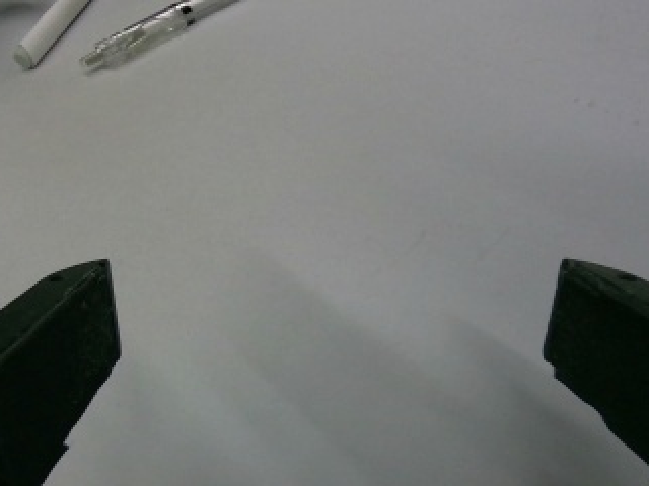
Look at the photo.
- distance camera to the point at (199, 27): 24 cm
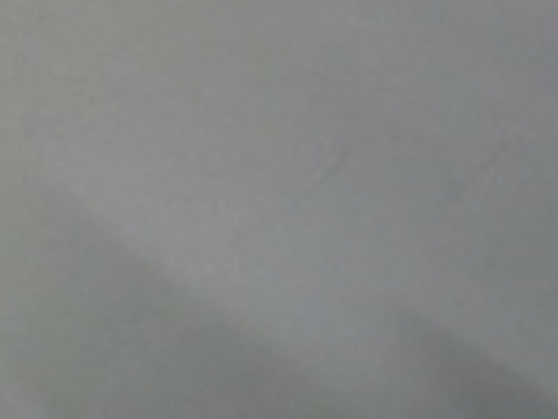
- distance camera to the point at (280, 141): 15 cm
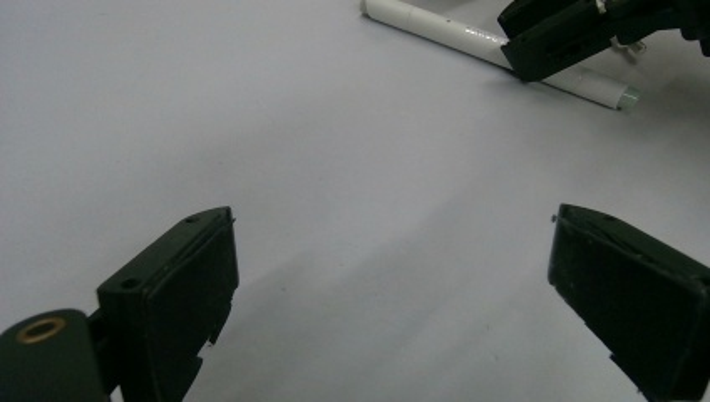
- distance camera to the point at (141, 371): 6 cm
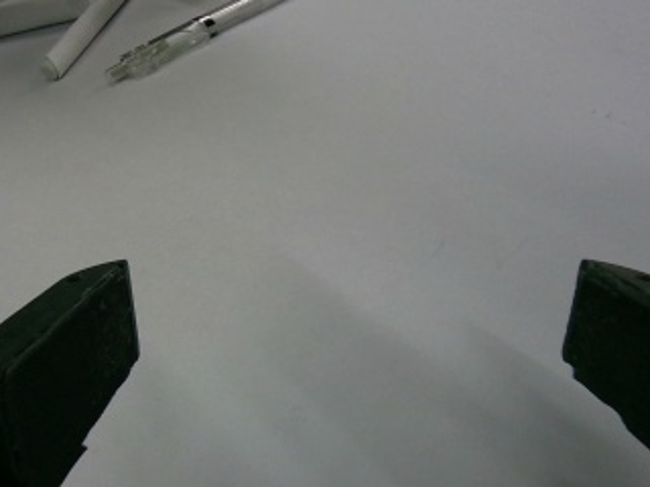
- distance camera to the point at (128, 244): 17 cm
